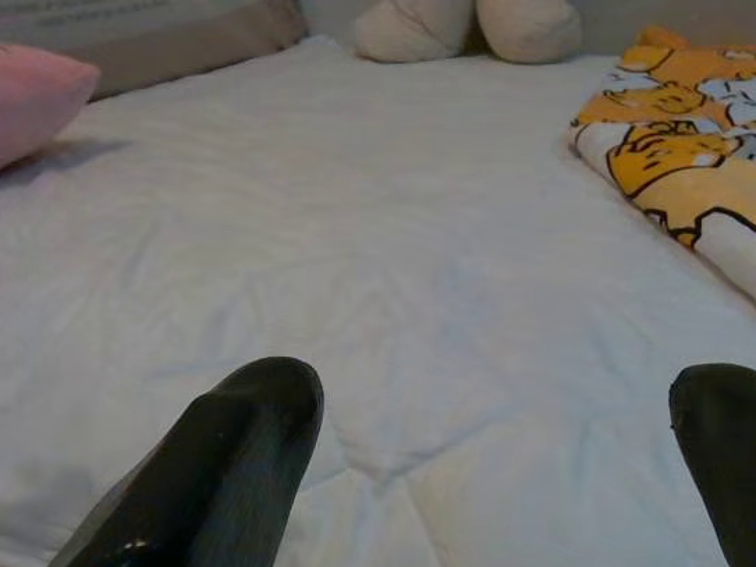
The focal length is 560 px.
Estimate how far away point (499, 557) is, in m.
0.269
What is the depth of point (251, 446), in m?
0.071
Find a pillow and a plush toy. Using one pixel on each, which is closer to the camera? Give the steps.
Pillow: pixel (48, 87), depth ≈ 62.2 cm
Plush toy: pixel (400, 31), depth ≈ 107.9 cm
Depths: 62.2 < 107.9
Closer: pillow
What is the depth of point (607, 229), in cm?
50.7
